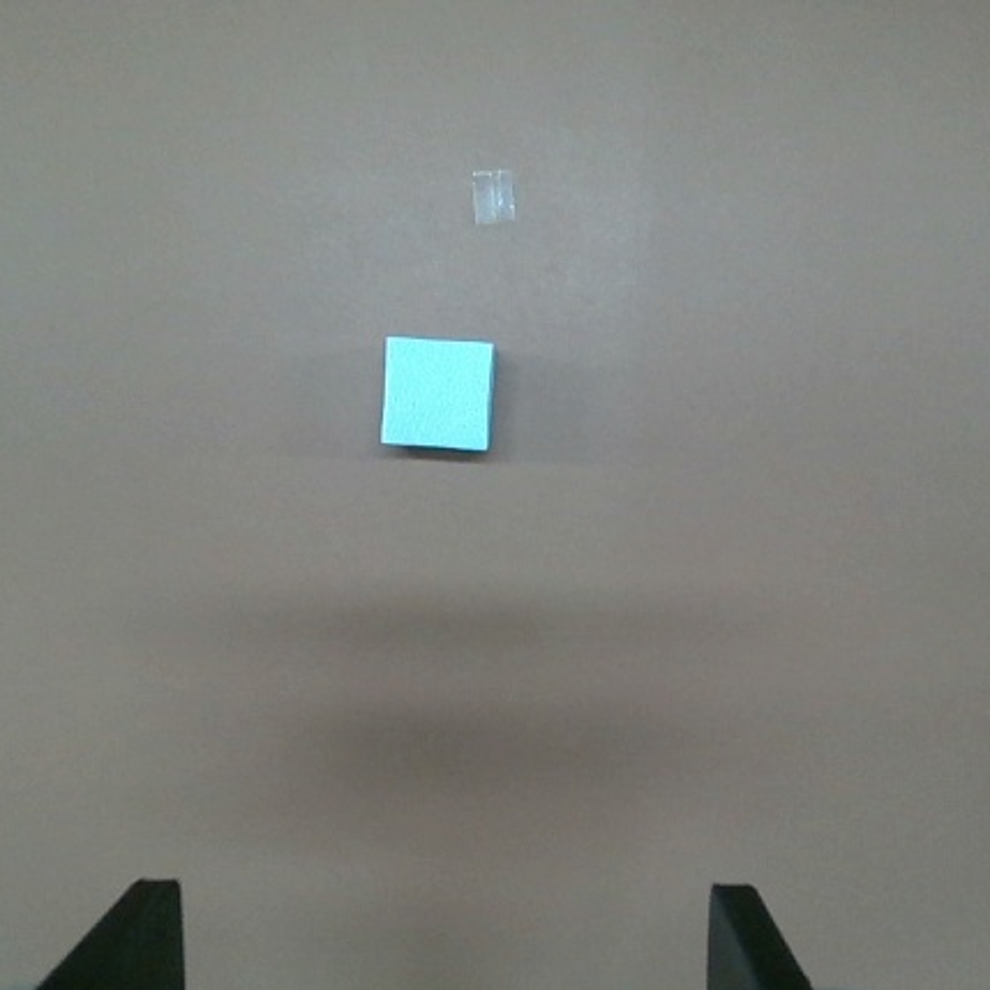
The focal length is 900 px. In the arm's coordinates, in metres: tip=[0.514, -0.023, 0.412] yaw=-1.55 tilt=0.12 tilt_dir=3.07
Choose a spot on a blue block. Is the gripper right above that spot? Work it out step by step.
Blue block: at (439, 379)
Where the gripper would land: (496, 522)
Gap right in the picture ~ -0.029 m
Gap up in the picture ~ 0.092 m
Picture right, in the arm's axes = (cos(yaw), sin(yaw)) = (cos(-1.55), sin(-1.55)) = (0.021, -1.000)
Picture up, in the arm's axes = (-sin(yaw), cos(yaw)) = (1.000, 0.021)
Move = gap right * picture right + gap up * picture up = -0.029 * (0.021, -1.000) + 0.092 * (1.000, 0.021) = (0.091, 0.031) m
New position = tip + move = (0.514, -0.023) + (0.091, 0.031) = (0.605, 0.008) m
Length of the move = sqrt(0.091**2 + 0.031**2) = 0.096 m
Lined up (within 0.02 m)? 0.096 >= 0.02, so no
